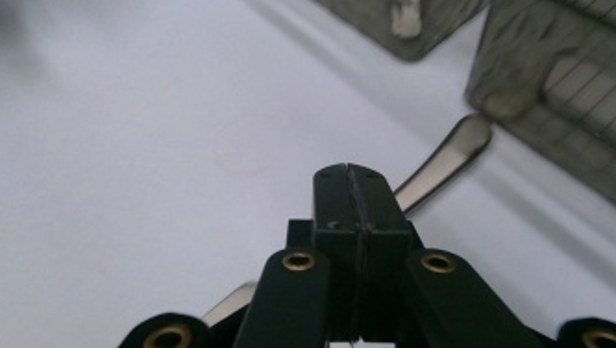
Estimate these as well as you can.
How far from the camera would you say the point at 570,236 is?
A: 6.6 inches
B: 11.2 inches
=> A: 6.6 inches
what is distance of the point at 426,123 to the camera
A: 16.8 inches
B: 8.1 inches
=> B: 8.1 inches
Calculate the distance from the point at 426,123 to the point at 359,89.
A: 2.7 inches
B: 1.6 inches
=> B: 1.6 inches
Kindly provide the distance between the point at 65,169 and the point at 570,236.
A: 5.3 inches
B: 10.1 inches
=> B: 10.1 inches
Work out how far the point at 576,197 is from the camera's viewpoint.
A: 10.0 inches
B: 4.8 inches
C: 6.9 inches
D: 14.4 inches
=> C: 6.9 inches
